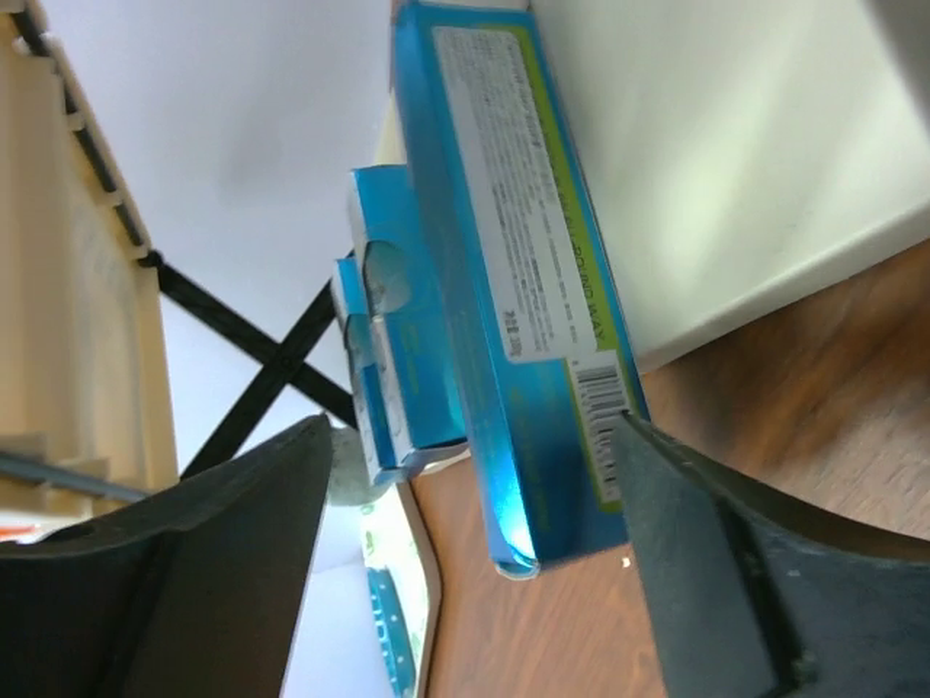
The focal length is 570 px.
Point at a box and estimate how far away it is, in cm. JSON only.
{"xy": [547, 377], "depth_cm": 16.8}
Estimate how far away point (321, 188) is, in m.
0.556
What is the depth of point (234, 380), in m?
0.683
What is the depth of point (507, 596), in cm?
40.3
